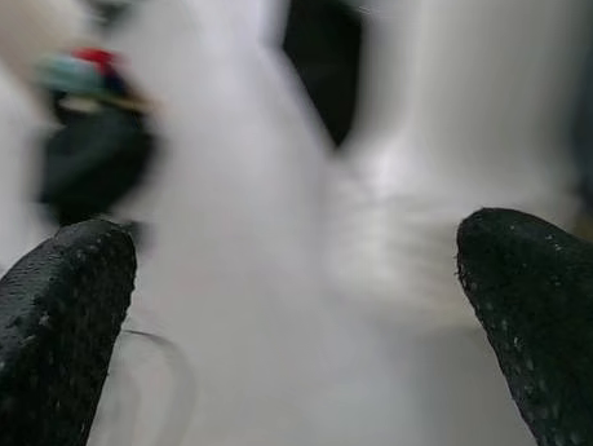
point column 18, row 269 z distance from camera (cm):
7.6
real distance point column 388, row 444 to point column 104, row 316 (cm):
87.9
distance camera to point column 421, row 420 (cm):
87.6
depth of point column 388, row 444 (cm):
87.5
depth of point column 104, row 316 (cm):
8.3
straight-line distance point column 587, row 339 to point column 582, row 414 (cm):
0.9
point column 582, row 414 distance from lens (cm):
7.1
